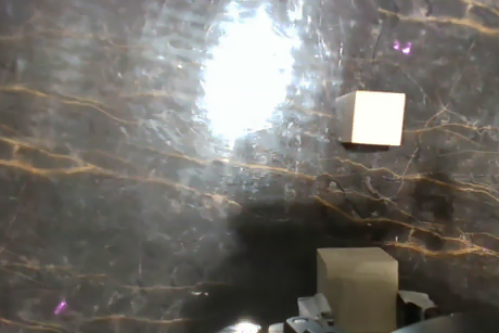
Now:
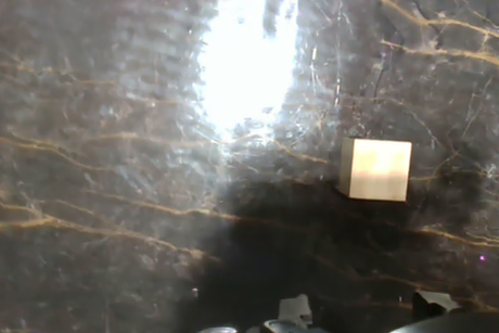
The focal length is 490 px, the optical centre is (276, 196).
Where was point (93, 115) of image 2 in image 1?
[128, 75]
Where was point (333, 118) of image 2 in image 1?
[337, 78]
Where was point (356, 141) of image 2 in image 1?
[357, 93]
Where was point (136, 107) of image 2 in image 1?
[165, 68]
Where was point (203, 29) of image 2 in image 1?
[224, 0]
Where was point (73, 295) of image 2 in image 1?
[110, 235]
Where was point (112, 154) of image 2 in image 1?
[144, 110]
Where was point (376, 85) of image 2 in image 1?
[375, 48]
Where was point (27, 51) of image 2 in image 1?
[71, 19]
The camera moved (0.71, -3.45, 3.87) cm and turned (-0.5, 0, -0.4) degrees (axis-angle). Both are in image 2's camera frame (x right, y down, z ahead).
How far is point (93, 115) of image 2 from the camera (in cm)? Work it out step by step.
Match in image 1: (128, 75)
Lens distortion: small
Without the rotation = (128, 75) rotated by (0.5, 0, 0.4) degrees = (129, 69)
Parallax in y = 69 - 115 = -46 px
Pixels from centre = 69 - 196 = -127 px
Depth = (focal length · move down - pixels from centre · move ahead) / parallax = (490 · (-3.45) - (-127) · 3.87) / (-46) = (-1690.5 - (-491.49)) / (-46) = -1199.01 / (-46) = 26.1 cm
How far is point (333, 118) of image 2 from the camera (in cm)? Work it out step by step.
Match in image 1: (337, 78)
Lens distortion: small
Without the rotation = (337, 78) rotated by (0.5, 0, 0.4) degrees = (338, 74)
Parallax in y = 74 - 118 = -44 px
Pixels from centre = 74 - 196 = -122 px
Depth = (focal length · move down - pixels from centre · move ahead) / parallax = (490 · (-3.45) - (-122) · 3.87) / (-44) = (-1690.5 - (-472.14)) / (-44) = -1218.36 / (-44) = 27.7 cm
